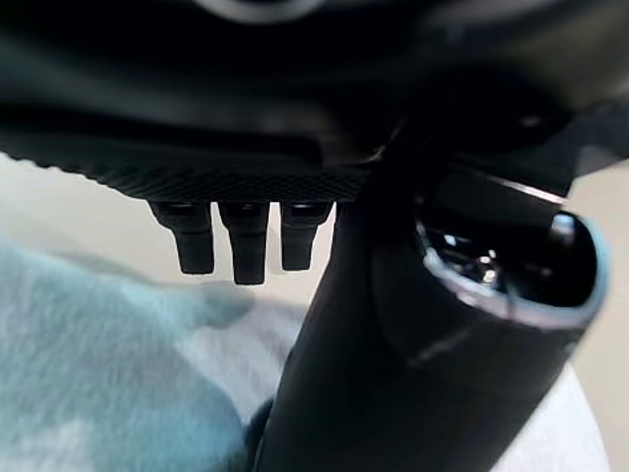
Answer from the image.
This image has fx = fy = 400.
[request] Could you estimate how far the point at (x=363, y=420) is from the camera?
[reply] I'd say 3.0 inches.
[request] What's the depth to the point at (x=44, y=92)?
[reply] The point at (x=44, y=92) sits about 2.1 inches away.
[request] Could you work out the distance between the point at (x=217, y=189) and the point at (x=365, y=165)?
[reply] I get 1.1 inches.
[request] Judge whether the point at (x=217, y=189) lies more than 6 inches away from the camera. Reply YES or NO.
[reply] NO
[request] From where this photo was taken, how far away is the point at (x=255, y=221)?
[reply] The camera is 4.7 inches from the point at (x=255, y=221).
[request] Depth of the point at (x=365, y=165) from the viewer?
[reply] About 2.9 inches from the camera.
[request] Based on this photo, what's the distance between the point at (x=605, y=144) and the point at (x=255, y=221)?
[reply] 3.3 inches or so.
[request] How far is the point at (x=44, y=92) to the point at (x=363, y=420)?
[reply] It comes to 3.0 inches.
